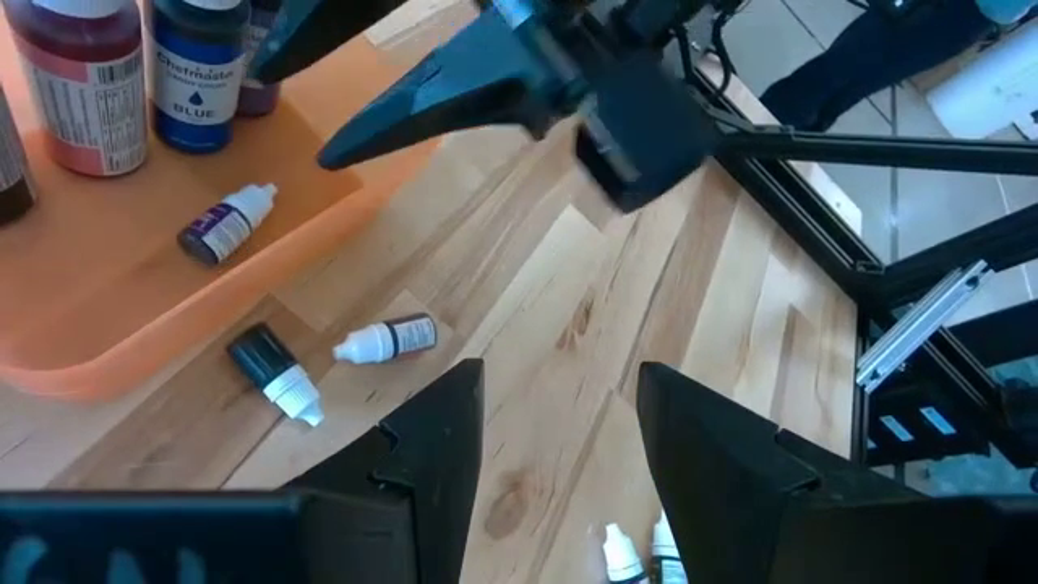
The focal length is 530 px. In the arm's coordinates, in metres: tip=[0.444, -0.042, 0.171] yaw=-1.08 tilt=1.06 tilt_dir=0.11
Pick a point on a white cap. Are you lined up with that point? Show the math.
White cap: pixel (253, 200)
Going straight down, the gripper lands at: (337, 517)
Error right in the picture ≈ -0.072 m
Error up in the picture ≈ 0.122 m
Picture right, in the arm's axes = (cos(yaw), sin(yaw)) = (cos(-1.08), sin(-1.08)) = (0.471, -0.882)
Picture up, in the arm's axes = (-sin(yaw), cos(yaw)) = (0.882, 0.471)
Move = error right · picture right + error up · picture up = -0.072 · (0.471, -0.882) + 0.122 · (0.882, 0.471) = (0.074, 0.121) m
Goal = tip + move = (0.444, -0.042) + (0.074, 0.121) = (0.518, 0.079) m
Distance to move = √(0.074² + 0.121²) = 0.142 m
Lined up (within 0.02 m)? 0.142 ≥ 0.02, so no
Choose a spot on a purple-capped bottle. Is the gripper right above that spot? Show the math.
Purple-capped bottle: pixel (257, 98)
Going straight down, the gripper lands at: (337, 517)
Error right in the picture ≈ -0.087 m
Error up in the picture ≈ 0.179 m
Picture right, in the arm's axes = (cos(yaw), sin(yaw)) = (cos(-1.08), sin(-1.08)) = (0.471, -0.882)
Picture up, in the arm's axes = (-sin(yaw), cos(yaw)) = (0.882, 0.471)
Move = error right · picture right + error up · picture up = -0.087 · (0.471, -0.882) + 0.179 · (0.882, 0.471) = (0.117, 0.161) m
Goal = tip + move = (0.444, -0.042) + (0.117, 0.161) = (0.561, 0.119) m
Distance to move = √(0.117² + 0.161²) = 0.199 m
Lined up (within 0.02 m)? 0.199 ≥ 0.02, so no
